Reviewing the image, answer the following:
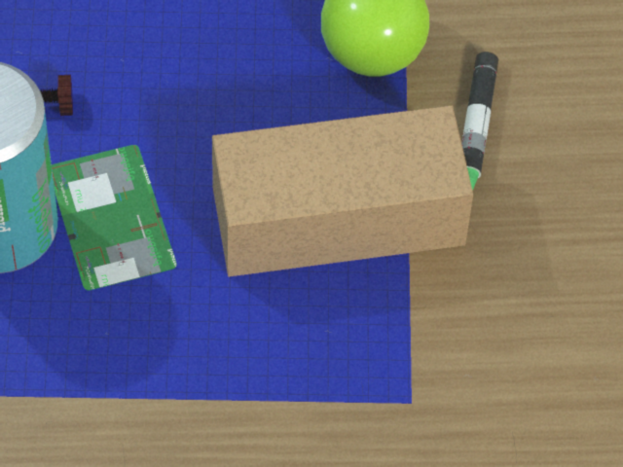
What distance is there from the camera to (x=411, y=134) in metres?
1.377

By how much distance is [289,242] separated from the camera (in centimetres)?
137.1

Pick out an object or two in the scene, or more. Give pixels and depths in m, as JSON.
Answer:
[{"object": "marker", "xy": [479, 113], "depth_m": 1.438}, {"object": "card", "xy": [112, 217], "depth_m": 1.410}]

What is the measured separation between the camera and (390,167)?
1366mm

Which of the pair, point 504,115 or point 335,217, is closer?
point 335,217

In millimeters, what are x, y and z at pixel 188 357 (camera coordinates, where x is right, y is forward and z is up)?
(-68, 1367, -68)

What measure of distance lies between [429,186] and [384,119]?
50mm

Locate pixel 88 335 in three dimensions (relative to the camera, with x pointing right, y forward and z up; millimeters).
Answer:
(-124, 1372, -56)

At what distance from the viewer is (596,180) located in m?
1.433

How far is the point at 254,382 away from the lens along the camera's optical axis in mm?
1360

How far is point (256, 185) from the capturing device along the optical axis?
135.8 centimetres

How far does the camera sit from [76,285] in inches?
54.65

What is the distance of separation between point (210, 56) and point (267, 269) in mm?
150

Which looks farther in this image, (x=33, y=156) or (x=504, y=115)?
(x=504, y=115)

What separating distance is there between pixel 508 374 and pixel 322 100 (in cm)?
20.6

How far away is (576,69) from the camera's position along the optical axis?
147.2 cm

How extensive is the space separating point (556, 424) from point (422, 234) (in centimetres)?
13.1
